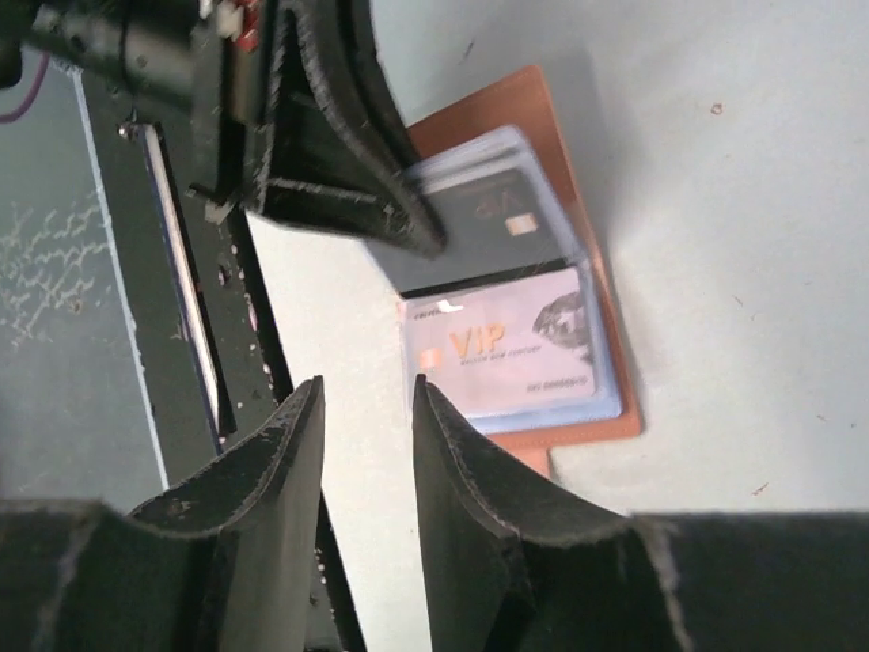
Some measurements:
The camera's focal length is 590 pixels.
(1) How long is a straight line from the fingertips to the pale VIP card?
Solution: 126 millimetres.
